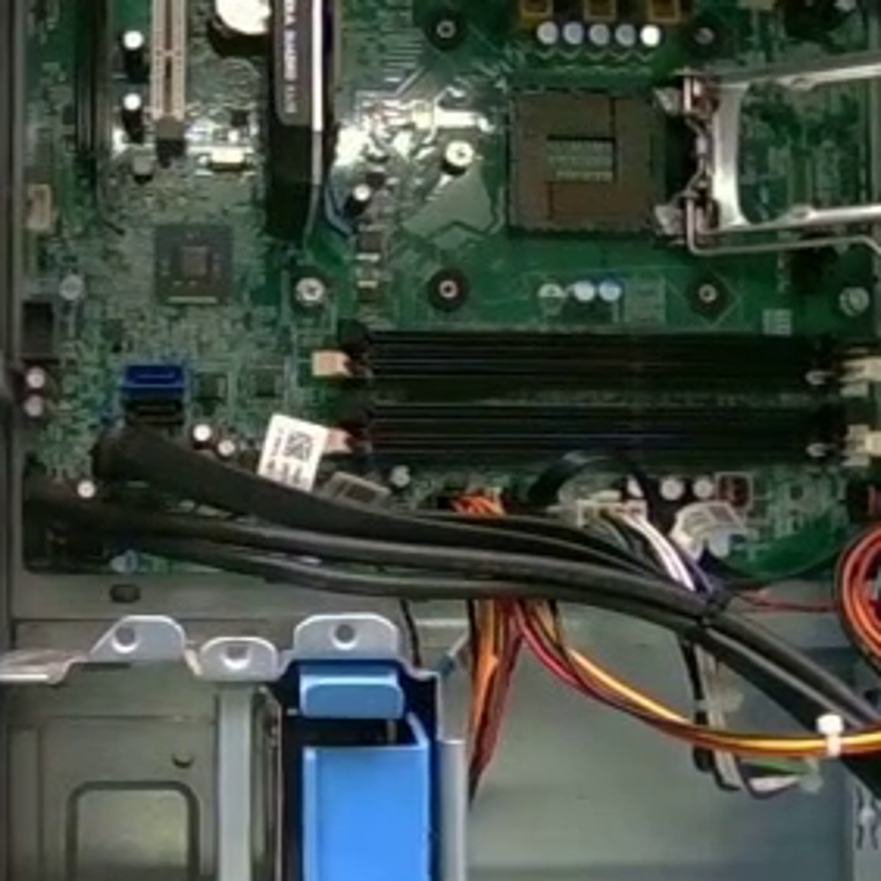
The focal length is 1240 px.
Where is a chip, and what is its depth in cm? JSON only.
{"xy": [192, 254], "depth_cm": 34.3}
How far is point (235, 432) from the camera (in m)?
0.344
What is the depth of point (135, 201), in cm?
34.5
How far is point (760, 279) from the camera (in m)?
0.354
